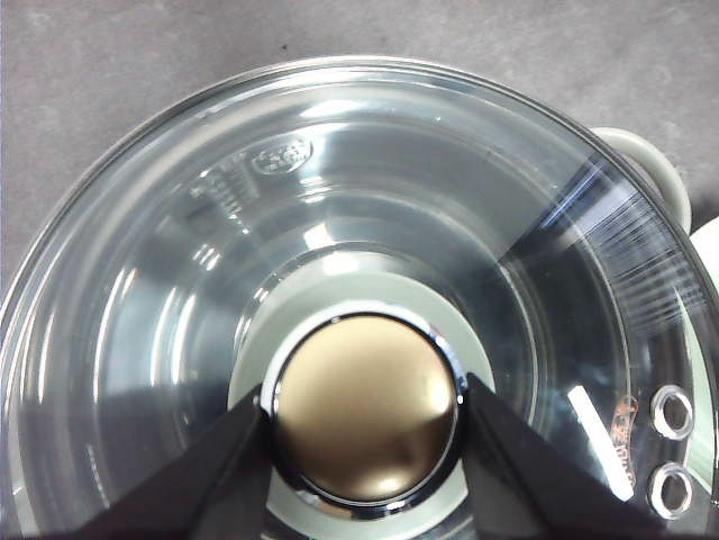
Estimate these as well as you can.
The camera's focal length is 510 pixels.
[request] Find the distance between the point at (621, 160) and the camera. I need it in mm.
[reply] approx. 186 millimetres
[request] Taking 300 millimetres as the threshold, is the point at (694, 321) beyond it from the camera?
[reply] nope
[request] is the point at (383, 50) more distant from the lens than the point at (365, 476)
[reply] yep
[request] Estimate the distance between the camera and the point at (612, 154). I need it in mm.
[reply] approx. 186 millimetres
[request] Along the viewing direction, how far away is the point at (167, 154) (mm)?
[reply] approx. 181 millimetres
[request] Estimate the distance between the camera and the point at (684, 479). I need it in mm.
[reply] approx. 171 millimetres
